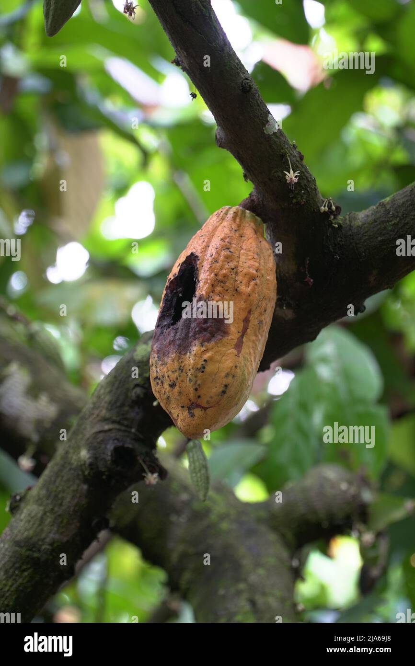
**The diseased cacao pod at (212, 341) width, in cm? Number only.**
7.5

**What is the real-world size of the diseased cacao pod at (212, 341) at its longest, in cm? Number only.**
16.0

